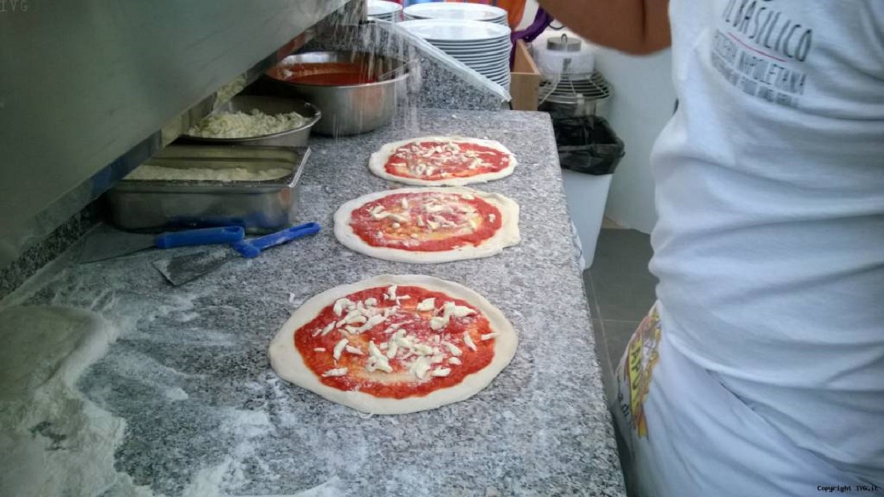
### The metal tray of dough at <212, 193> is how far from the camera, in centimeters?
121.8 centimeters

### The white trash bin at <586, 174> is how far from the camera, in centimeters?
231.4 centimeters

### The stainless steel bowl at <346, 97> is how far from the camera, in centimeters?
158.3 centimeters

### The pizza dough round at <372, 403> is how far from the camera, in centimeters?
96.0 centimeters

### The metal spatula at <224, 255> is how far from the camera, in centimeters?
120.5 centimeters

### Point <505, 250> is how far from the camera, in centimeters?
125.6 centimeters

